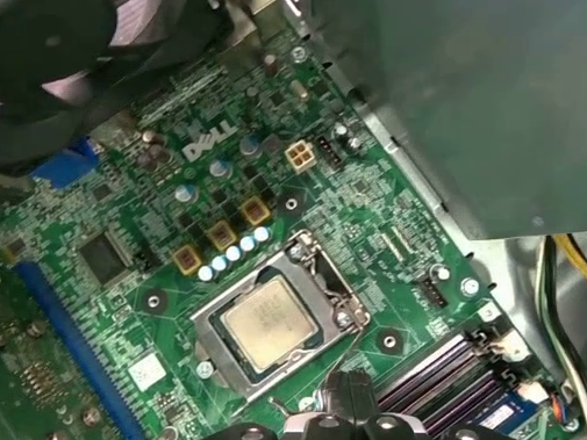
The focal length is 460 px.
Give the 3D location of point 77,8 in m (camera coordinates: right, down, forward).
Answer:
(-0.053, -0.052, 0.115)

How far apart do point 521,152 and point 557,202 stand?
0.055ft

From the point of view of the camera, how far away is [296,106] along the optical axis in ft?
0.705

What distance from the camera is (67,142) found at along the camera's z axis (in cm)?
16.5

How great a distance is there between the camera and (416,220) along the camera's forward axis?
0.207 m

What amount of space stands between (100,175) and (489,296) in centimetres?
18.7

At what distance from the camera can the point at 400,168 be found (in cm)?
21.3

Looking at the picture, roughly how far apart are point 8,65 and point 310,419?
0.116 m

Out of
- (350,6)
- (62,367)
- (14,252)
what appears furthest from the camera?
(14,252)

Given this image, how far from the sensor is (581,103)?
89mm

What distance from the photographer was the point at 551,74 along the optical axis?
9.2 centimetres

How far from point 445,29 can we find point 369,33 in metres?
0.052

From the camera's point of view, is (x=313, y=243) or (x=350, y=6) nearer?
(x=350, y=6)

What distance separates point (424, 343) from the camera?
0.203 metres

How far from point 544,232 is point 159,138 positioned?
0.163 meters

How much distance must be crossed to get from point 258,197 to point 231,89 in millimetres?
54

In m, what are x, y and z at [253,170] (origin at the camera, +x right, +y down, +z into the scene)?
(-0.018, -0.023, 0.212)

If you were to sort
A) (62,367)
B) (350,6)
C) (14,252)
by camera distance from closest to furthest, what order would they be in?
(350,6)
(62,367)
(14,252)

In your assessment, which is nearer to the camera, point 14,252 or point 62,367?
point 62,367

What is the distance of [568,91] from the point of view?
9.0 centimetres

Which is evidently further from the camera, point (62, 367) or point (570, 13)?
point (62, 367)

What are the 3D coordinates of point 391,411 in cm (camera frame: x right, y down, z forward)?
(4.2, 8.2, 19.5)

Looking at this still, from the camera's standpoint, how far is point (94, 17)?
12.1 centimetres
